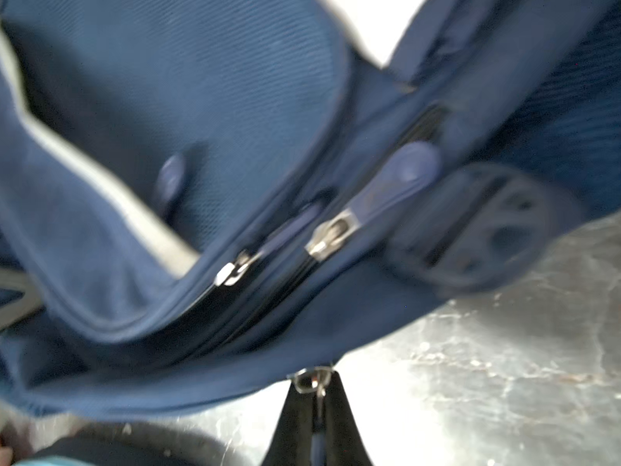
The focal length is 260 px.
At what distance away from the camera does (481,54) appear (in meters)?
0.069

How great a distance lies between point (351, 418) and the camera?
0.229 feet

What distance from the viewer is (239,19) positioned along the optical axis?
0.094 m

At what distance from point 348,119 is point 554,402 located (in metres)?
0.146

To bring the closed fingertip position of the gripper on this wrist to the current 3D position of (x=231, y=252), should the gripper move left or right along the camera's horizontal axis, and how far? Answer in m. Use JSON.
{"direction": "left", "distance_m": 0.028}

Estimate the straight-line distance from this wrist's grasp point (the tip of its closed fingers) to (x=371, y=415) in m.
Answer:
0.077

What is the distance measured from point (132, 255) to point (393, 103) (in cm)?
10.0

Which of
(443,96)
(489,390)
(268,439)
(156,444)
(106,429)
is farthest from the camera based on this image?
(106,429)

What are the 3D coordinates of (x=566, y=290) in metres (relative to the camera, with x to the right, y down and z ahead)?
(0.114, 0.024, 0.112)

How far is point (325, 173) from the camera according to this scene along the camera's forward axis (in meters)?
0.084

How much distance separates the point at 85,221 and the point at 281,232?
0.082 metres

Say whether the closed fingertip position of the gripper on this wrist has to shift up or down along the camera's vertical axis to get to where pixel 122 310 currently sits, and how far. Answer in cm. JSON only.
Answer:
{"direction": "up", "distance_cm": 2.5}

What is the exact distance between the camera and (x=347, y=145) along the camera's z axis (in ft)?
0.272

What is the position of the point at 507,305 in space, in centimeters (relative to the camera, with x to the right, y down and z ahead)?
(9.4, 3.2, 12.1)

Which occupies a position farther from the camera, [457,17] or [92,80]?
[92,80]

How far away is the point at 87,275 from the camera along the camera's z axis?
10.2cm

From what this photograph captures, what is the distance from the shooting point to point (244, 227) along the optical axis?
3.31 inches

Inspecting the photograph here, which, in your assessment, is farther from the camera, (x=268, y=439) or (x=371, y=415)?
(x=268, y=439)

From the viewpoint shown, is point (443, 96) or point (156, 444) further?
point (156, 444)

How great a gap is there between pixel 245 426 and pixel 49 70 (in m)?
0.224

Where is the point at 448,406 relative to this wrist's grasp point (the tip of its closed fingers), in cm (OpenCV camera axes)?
(6.8, 3.2, 3.6)

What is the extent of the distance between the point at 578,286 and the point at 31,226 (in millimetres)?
239

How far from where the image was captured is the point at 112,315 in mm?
95

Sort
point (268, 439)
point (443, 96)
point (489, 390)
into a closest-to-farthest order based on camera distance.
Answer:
1. point (443, 96)
2. point (489, 390)
3. point (268, 439)

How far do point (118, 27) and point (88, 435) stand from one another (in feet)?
1.093

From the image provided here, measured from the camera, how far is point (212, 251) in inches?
3.37

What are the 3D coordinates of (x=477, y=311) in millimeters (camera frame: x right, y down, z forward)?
(83, 36, 126)
